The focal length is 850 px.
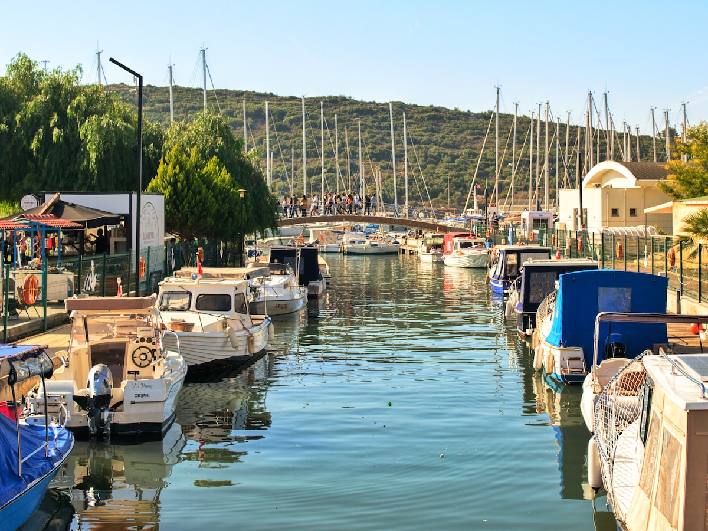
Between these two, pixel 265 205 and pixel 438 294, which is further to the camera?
pixel 265 205

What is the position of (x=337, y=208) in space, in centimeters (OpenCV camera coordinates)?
(-151, -533, 7934)

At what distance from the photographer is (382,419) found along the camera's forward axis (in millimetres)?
16194

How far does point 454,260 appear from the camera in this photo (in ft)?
203

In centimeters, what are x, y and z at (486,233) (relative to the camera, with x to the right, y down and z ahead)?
(1155, -275, 7349)

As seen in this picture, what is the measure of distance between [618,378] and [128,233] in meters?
25.9

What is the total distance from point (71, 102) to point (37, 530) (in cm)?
3728

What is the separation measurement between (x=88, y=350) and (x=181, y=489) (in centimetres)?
441

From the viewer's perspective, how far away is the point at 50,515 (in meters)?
11.1

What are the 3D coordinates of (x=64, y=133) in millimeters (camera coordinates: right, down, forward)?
(-14557, -6625, 43042)

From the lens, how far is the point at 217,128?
52.7 metres

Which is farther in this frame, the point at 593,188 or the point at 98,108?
the point at 593,188

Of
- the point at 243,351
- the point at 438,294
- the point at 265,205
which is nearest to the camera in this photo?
the point at 243,351

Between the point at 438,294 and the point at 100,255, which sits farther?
the point at 438,294

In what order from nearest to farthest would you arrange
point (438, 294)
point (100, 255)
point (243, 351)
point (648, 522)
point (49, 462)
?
point (648, 522) < point (49, 462) < point (243, 351) < point (100, 255) < point (438, 294)

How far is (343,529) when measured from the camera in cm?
1058

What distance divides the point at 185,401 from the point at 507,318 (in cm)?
1601

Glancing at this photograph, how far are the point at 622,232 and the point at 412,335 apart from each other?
27.3 metres

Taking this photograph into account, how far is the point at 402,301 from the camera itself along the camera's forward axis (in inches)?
1532

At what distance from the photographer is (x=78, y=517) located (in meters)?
11.1

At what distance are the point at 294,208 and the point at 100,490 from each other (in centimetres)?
6278

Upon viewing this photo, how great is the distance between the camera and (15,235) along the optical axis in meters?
33.3

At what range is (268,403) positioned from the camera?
58.6ft
